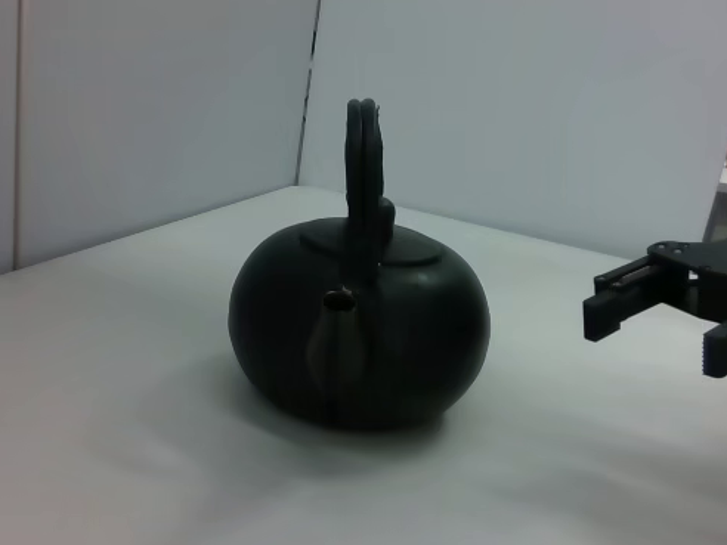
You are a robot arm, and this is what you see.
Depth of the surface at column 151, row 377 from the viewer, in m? Around 0.467 m
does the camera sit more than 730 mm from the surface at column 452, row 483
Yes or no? No
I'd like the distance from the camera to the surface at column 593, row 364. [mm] Around 578 mm
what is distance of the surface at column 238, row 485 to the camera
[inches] Around 15.0 in
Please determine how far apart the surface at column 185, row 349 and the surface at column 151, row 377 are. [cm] Around 4.2 cm
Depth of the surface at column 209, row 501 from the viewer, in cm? Around 36.6 cm
